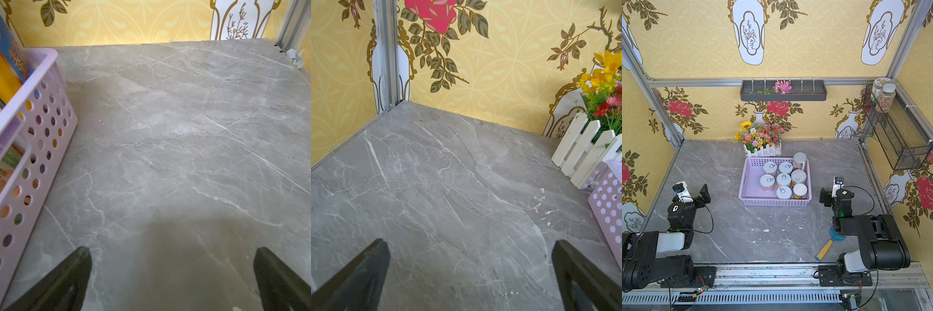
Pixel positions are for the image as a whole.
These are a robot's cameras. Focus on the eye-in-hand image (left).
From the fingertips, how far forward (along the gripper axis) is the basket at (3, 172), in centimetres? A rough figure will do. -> 4 centimetres
